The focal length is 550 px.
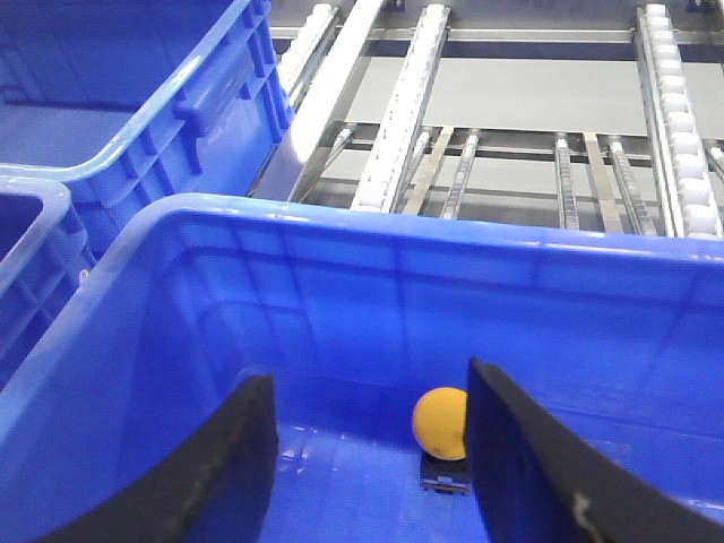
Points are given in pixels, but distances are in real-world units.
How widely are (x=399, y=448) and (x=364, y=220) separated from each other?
0.165 meters

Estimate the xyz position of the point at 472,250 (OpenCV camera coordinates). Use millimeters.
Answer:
(50, -5, 263)

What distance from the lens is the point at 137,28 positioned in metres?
0.591

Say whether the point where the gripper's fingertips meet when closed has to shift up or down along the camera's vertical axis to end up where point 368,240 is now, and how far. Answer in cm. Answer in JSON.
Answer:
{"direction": "up", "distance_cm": 4.2}

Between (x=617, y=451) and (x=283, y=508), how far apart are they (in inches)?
8.06

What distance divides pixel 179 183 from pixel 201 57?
9.5 centimetres

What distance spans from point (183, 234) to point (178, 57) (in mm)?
374

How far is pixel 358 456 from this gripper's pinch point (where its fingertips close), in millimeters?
257

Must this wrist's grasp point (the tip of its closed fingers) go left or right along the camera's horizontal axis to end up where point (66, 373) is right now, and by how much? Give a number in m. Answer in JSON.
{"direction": "left", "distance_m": 0.134}

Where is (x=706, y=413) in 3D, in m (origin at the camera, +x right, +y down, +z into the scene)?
(0.193, 0.087, 0.317)

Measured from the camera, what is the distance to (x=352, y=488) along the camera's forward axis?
34.4 centimetres

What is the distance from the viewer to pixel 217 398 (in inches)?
15.02

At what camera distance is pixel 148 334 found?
0.301 meters

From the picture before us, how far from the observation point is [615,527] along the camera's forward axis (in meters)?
0.062

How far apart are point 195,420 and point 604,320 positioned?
0.826 ft

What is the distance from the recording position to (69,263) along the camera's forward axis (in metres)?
0.322

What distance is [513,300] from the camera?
28.3 centimetres

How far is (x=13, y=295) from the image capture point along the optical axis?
0.280 metres

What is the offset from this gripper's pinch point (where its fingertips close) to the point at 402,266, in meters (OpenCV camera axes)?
(0.018, -0.029, 0.168)

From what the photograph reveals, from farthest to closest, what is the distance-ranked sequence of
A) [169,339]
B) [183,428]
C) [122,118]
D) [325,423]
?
1. [122,118]
2. [325,423]
3. [183,428]
4. [169,339]

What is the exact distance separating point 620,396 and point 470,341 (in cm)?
9.4

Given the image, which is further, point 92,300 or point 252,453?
point 92,300

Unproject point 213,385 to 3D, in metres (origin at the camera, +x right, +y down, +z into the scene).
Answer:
(-0.103, 0.084, 0.375)

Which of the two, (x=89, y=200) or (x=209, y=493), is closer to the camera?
(x=209, y=493)

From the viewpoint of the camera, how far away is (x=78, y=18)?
1.970 feet

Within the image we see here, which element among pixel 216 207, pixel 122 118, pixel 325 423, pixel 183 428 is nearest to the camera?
pixel 216 207

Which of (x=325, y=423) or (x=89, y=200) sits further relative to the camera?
(x=325, y=423)
